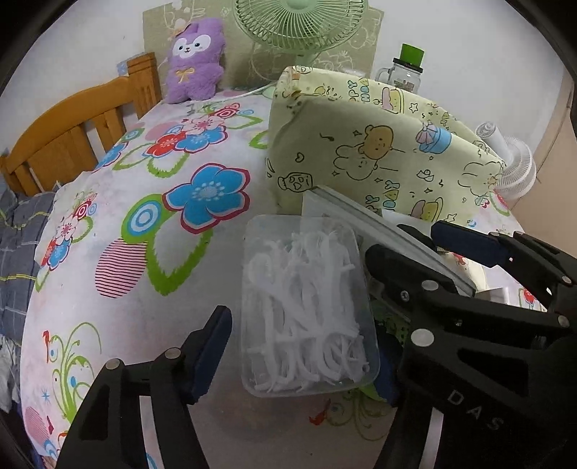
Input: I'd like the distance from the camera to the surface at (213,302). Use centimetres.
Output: ~13.3 cm
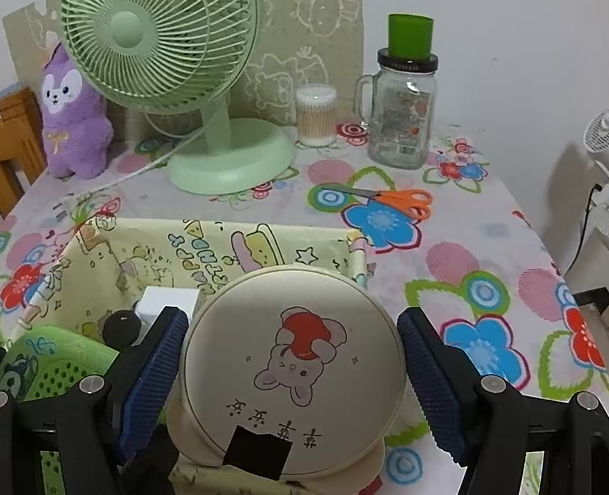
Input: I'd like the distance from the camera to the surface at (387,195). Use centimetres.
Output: ~38.5 cm
